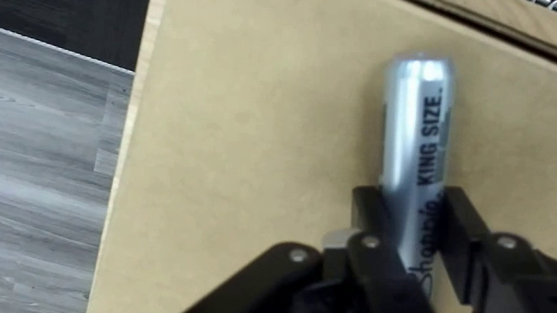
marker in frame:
yes
